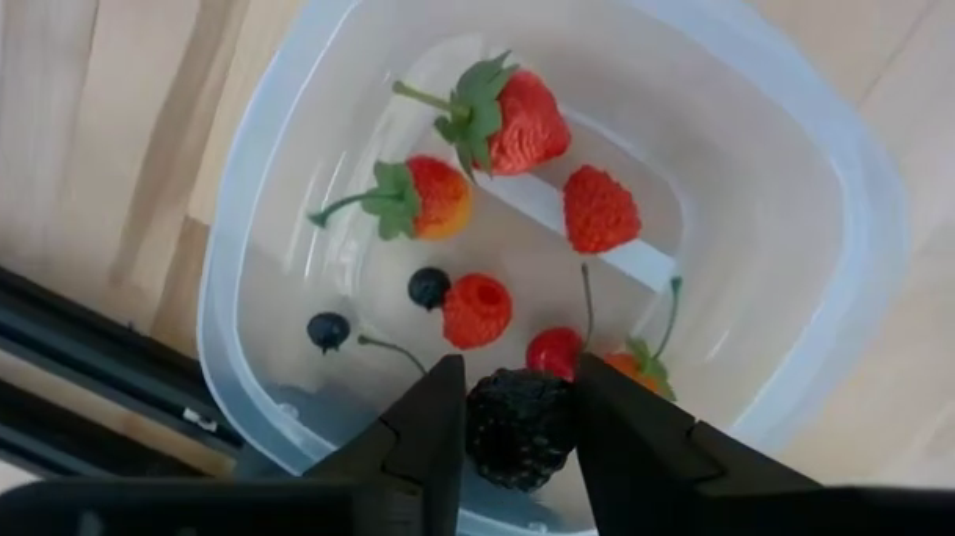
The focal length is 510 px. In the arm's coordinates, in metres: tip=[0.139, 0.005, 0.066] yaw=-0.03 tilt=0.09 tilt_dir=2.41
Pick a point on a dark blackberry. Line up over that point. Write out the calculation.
Dark blackberry: at (518, 427)
Going straight down, the gripper lands at: (501, 283)
Gap right in the image ≈ 0.002 m
Gap up in the image ≈ 0.001 m
Image right, in the arm's axes = (cos(yaw), sin(yaw)) = (cos(-0.03), sin(-0.03)) = (1.000, -0.030)
Image up, in the arm's axes = (-sin(yaw), cos(yaw)) = (0.030, 1.000)
Move = gap right × image right + gap up × image up = 0.002 × (1.000, -0.030) + 0.001 × (0.030, 1.000) = (0.002, 0.001) m
Goal = tip + move = (0.139, 0.005) + (0.002, 0.001) = (0.141, 0.006) m
Distance to move = √(0.002² + 0.001²) = 0.002 m
Lined up before the move (within 0.02 m)? 0.002 < 0.02, so yes
